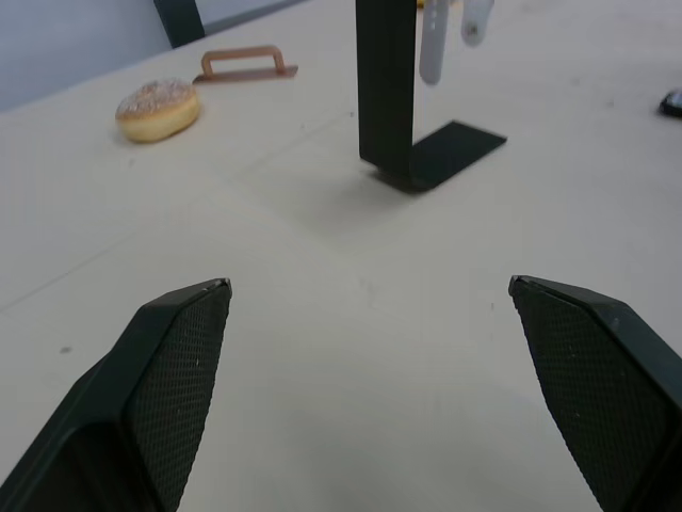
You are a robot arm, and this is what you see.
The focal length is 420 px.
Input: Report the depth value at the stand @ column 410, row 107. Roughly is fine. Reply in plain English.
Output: Measured from the camera, the stand @ column 410, row 107 is 255 millimetres away.
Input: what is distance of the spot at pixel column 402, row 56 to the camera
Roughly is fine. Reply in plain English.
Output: The estimated depth of the spot at pixel column 402, row 56 from the camera is 240 millimetres.
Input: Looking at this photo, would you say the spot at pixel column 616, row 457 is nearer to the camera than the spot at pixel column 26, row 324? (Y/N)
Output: Y
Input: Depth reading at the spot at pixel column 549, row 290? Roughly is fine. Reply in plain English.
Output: The camera depth at the spot at pixel column 549, row 290 is 86 millimetres.
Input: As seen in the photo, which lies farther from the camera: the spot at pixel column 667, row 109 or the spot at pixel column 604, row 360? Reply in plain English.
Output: Depth comparison of the spot at pixel column 667, row 109 and the spot at pixel column 604, row 360: the farther is the spot at pixel column 667, row 109.
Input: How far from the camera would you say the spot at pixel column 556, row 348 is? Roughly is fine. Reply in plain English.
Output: From the viewpoint of this photo, the spot at pixel column 556, row 348 is 82 millimetres away.
